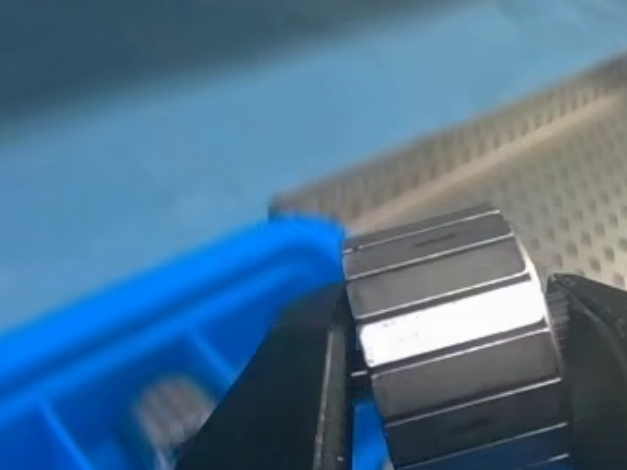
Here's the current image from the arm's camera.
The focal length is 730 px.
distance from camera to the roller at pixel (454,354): 8.4cm
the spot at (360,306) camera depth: 8.9cm
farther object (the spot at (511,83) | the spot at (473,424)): The spot at (511,83)
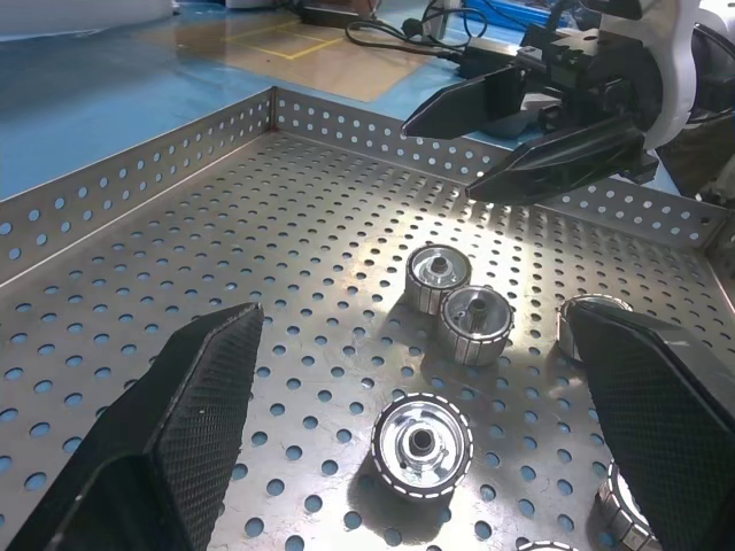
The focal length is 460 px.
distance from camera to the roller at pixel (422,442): 16.9cm
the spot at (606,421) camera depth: 8.6cm
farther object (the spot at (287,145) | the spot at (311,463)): The spot at (287,145)
